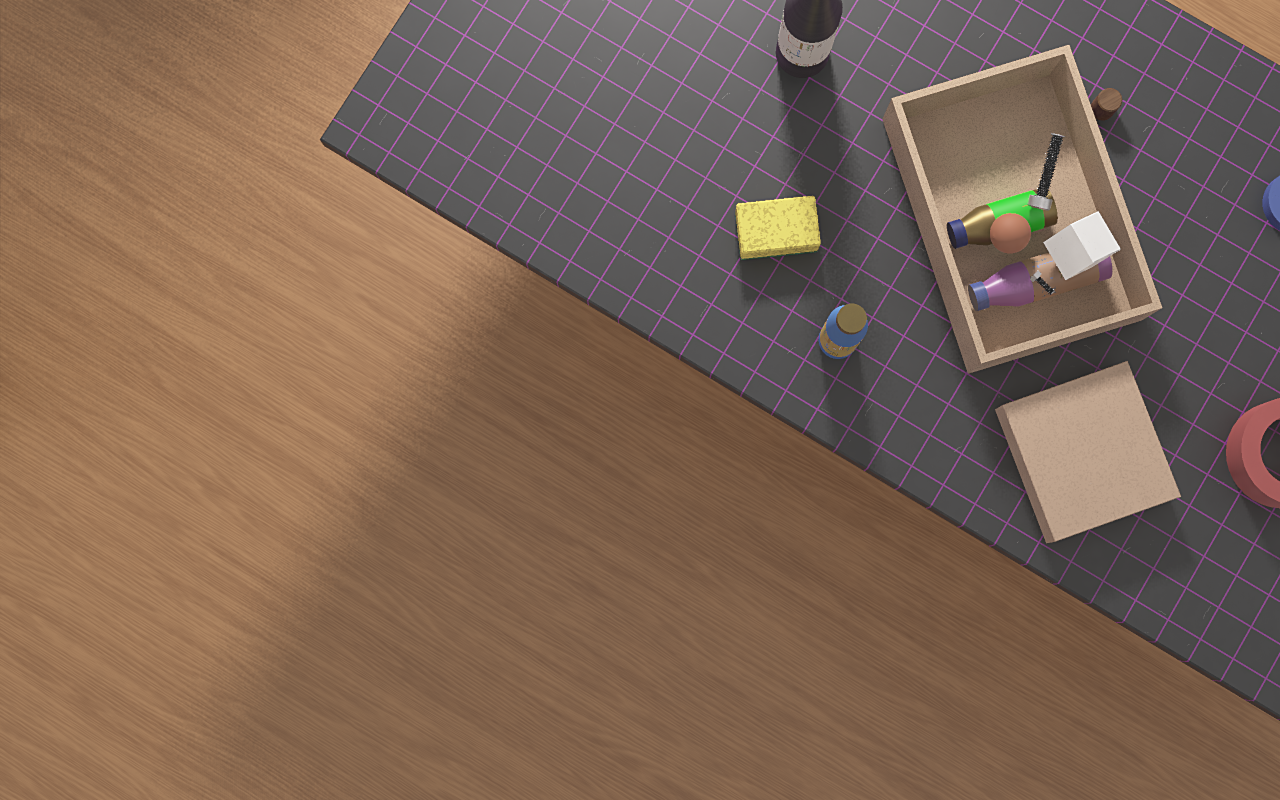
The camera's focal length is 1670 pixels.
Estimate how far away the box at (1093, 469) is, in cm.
173.9
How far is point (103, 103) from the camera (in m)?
2.508
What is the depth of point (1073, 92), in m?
1.797
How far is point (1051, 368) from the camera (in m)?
1.820
